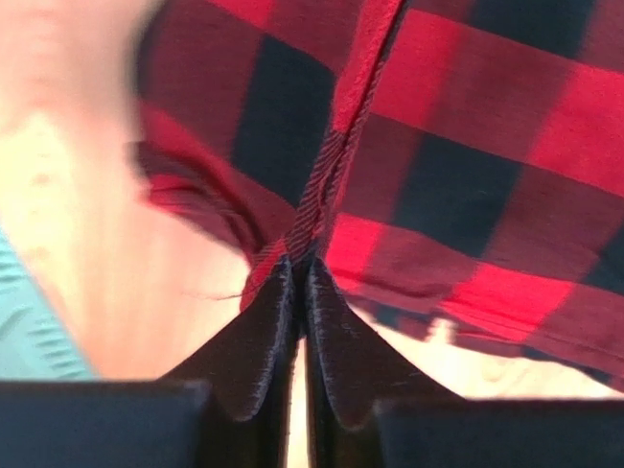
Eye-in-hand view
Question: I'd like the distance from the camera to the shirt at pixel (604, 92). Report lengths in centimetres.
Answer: 21

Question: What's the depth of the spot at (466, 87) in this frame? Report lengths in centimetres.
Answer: 22

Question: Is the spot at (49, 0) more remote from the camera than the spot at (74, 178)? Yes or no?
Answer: no

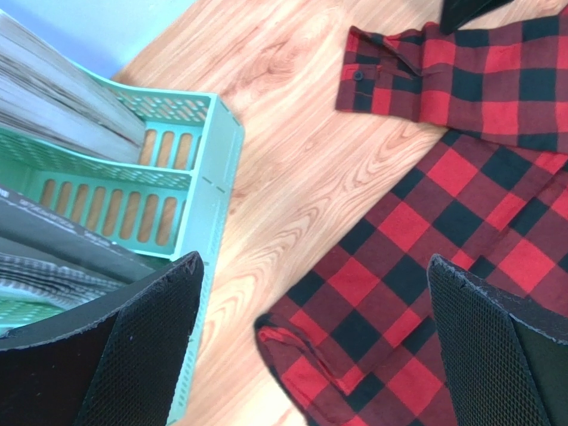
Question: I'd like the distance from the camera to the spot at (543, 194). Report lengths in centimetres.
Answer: 38

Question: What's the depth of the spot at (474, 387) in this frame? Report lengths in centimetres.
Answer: 10

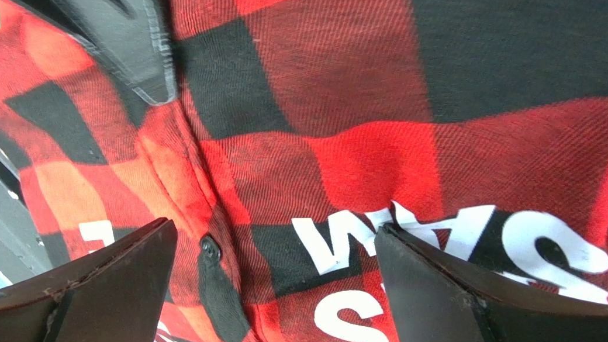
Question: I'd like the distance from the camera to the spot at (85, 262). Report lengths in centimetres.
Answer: 9

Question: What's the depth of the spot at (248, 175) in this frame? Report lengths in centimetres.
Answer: 14

